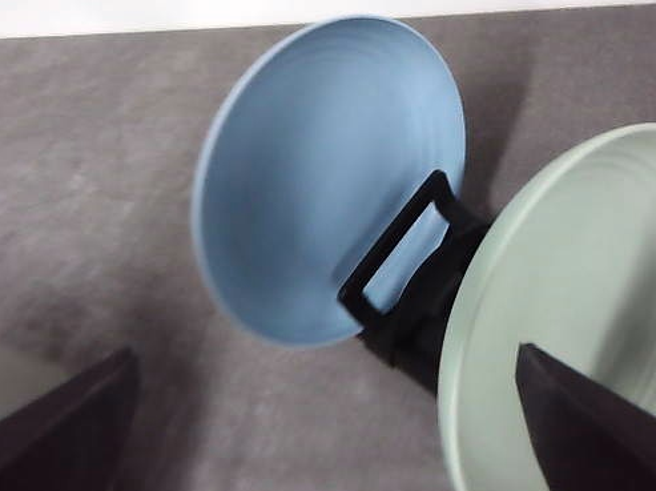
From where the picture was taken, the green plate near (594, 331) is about 306 millimetres away.
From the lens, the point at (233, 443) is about 425 millimetres away.
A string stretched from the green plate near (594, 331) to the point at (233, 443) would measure 251 millimetres.
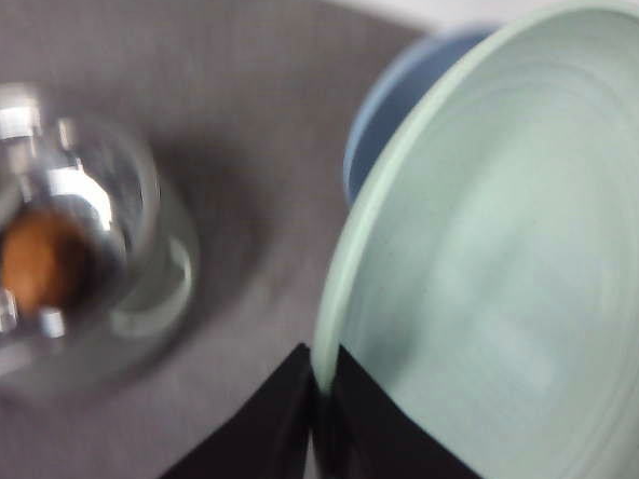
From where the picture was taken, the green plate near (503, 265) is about 175 millimetres away.
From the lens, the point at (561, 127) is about 166 millimetres away.
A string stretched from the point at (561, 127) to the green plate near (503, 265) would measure 51 millimetres.
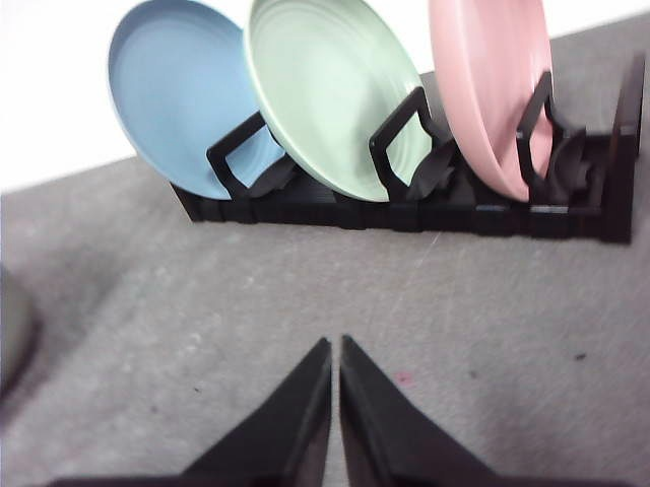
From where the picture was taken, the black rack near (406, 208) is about 356 millimetres away.
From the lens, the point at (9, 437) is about 309 millimetres away.
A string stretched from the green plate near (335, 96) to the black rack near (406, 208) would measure 120 millimetres.
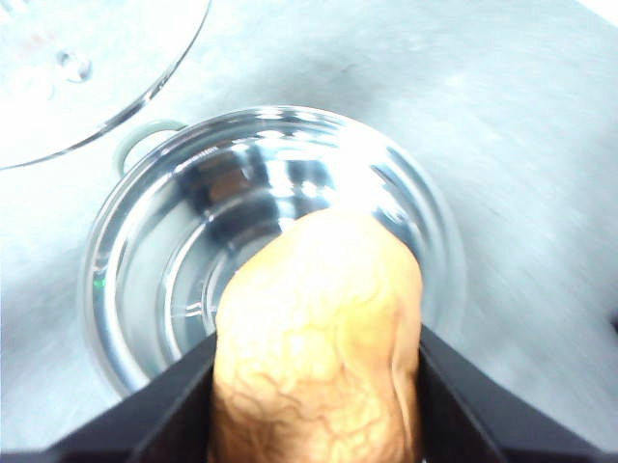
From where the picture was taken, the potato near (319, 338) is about 85 millimetres away.
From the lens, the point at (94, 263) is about 296 millimetres away.
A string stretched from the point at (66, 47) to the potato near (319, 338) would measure 617 millimetres.
